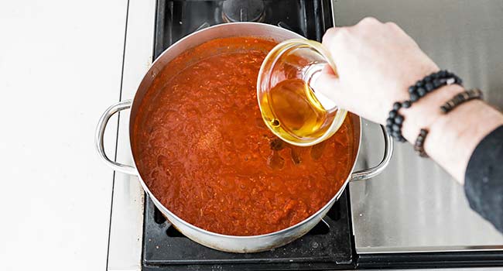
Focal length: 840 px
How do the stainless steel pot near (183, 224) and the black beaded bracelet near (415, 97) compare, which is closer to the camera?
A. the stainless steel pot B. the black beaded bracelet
B
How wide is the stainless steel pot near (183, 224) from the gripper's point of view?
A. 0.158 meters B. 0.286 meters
B
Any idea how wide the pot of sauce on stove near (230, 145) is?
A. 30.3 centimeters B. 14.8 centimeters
A
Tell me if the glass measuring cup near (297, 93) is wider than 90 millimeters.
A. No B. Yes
B
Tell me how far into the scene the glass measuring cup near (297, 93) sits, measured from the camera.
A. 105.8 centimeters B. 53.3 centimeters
A
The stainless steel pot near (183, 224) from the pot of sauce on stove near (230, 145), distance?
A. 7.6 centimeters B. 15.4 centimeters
B
